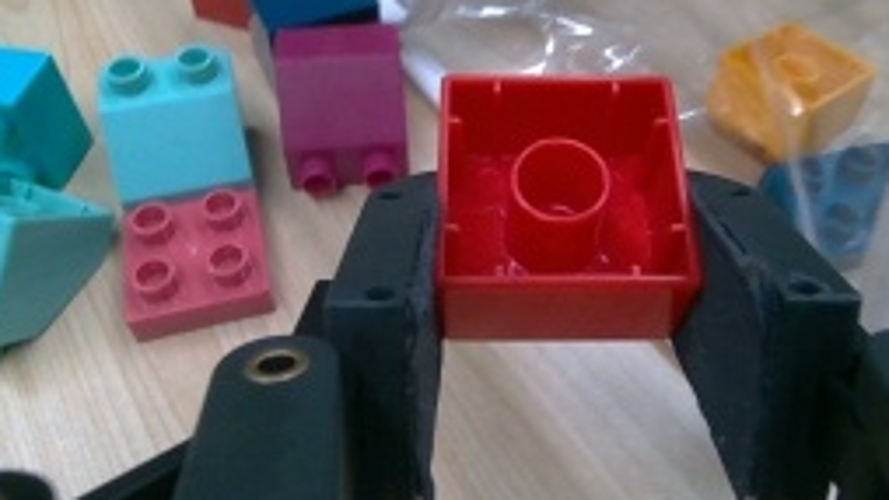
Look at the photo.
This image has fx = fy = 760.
What's the grasp width for the pink block at (341, 78)? 1.2 in
